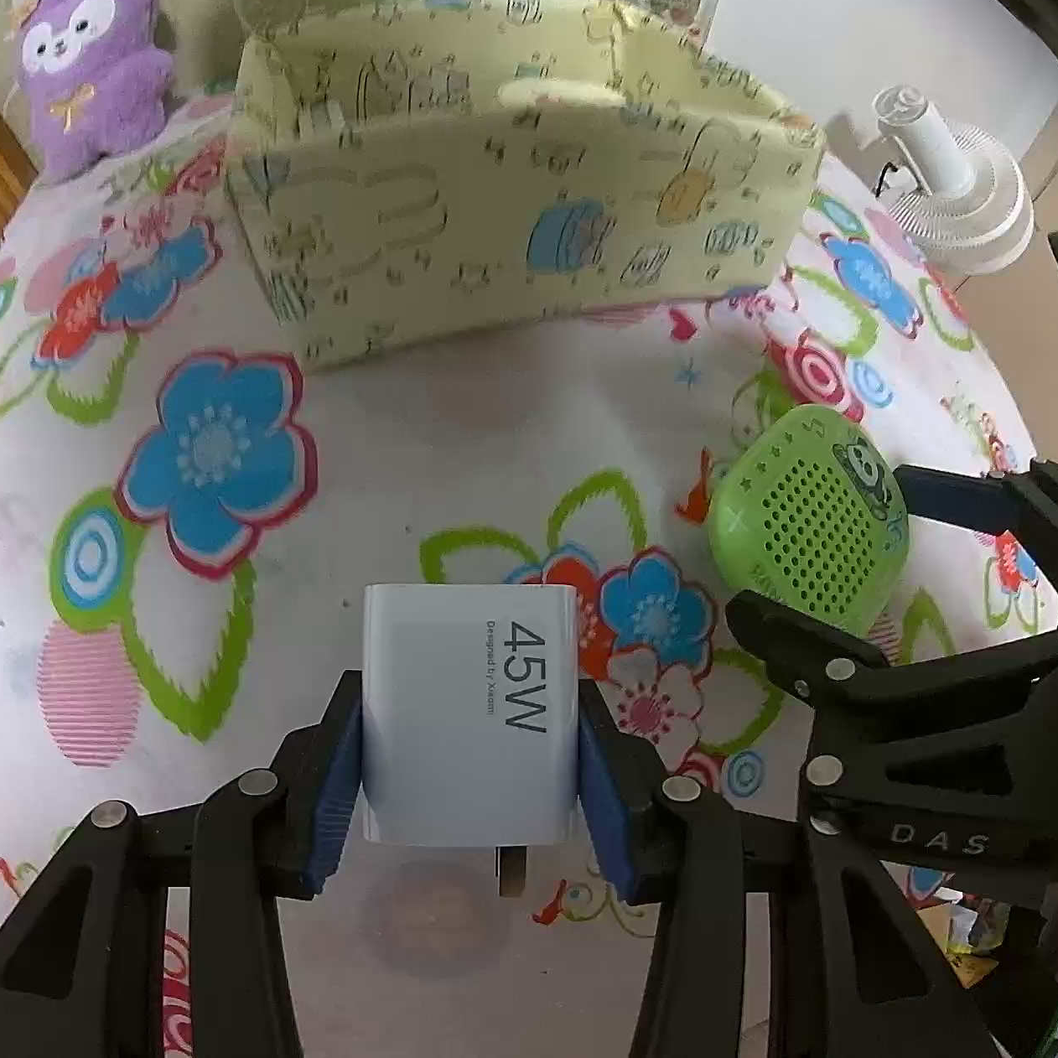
Versus the white charger, is the printed floral cloth located at (163, 518) closer or farther in camera depth? Farther
Compared with the printed floral cloth located at (163, 518), is the white charger on the right or the left in the picture? Right
Is the white charger under 2.5cm across? No
Hey, in this wrist-cam shot, is the printed floral cloth located at (163, 518) down or up from the yellow fabric box located at (428, 170)? Down
Where the yellow fabric box located at (428, 170) currently is, that's where the white charger located at (470, 673) should go; what's the move in the camera's left/right, up/down and forward/back directions? Roughly is fine. Left 1cm, up 12cm, forward 1cm
